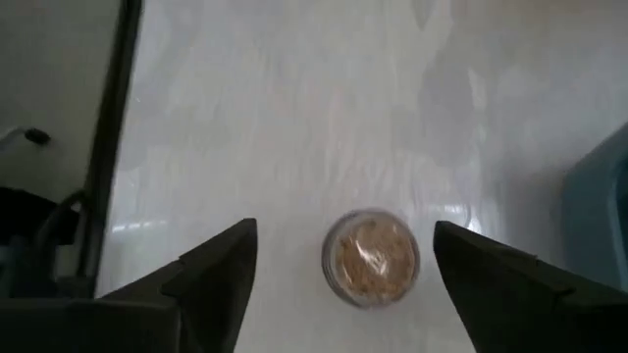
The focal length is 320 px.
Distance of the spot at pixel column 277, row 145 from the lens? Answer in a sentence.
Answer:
The camera sees the spot at pixel column 277, row 145 at a depth of 21.1 cm.
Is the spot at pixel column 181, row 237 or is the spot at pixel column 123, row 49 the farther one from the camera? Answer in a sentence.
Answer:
Between the spot at pixel column 181, row 237 and the spot at pixel column 123, row 49, the more distant from the lens is the spot at pixel column 123, row 49.
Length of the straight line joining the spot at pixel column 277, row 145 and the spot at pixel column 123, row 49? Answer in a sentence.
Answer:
Going straight from the spot at pixel column 277, row 145 to the spot at pixel column 123, row 49 covers 15.1 cm.
